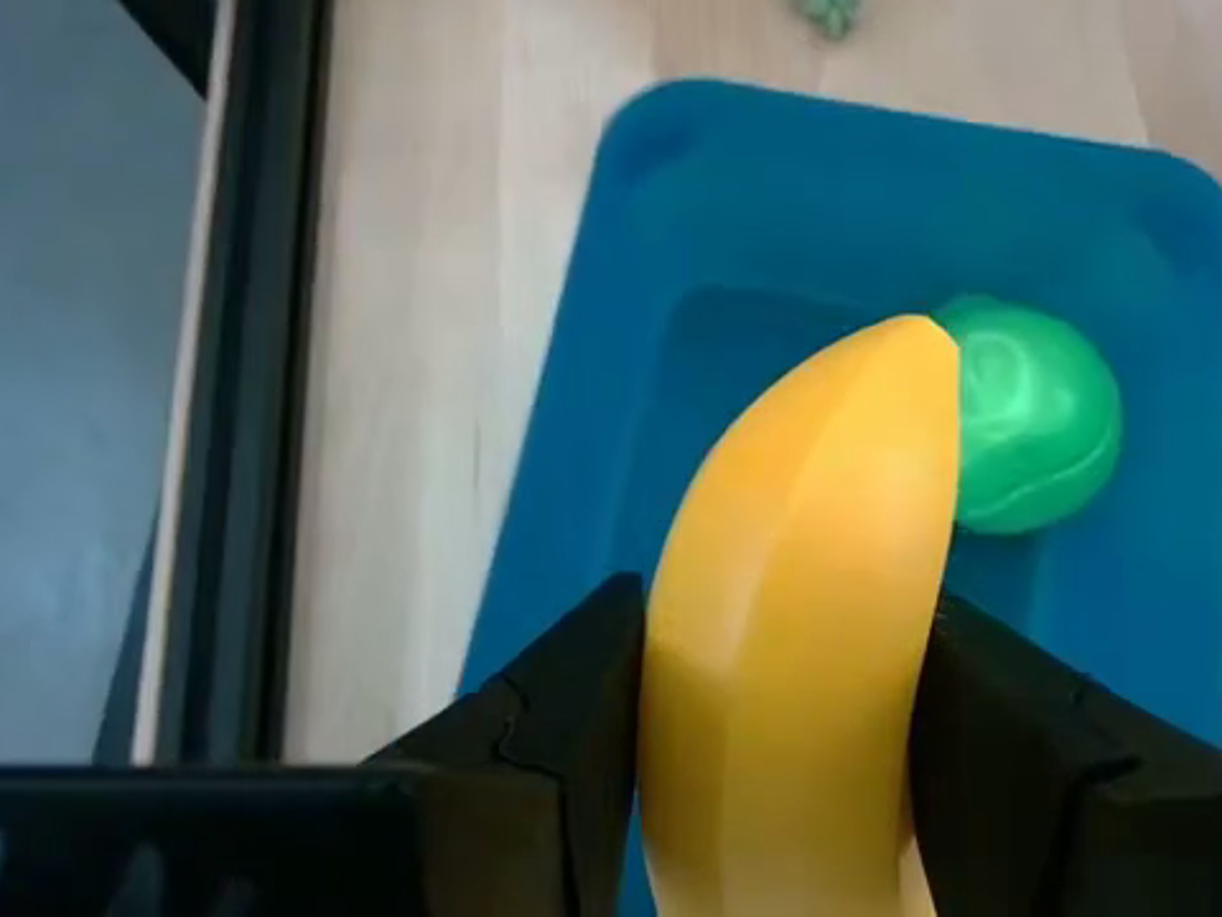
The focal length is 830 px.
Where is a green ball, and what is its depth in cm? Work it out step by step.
Position in the image: (1032, 447)
Edges: (1021, 305), (1049, 525)
Span in pixels = sqrt((1049 - 1021)**2 + (525 - 305)**2) = 222 px
True span ~ 4.6 cm
Distance = focal length * true span / span in pixels = 830 * 4.6 / 222 = 17.2 cm
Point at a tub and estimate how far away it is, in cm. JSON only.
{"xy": [630, 383], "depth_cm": 20.8}
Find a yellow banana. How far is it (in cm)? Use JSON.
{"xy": [798, 574], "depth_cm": 7.8}
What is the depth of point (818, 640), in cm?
7.9
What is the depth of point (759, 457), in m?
0.08
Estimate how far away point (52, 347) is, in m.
0.89
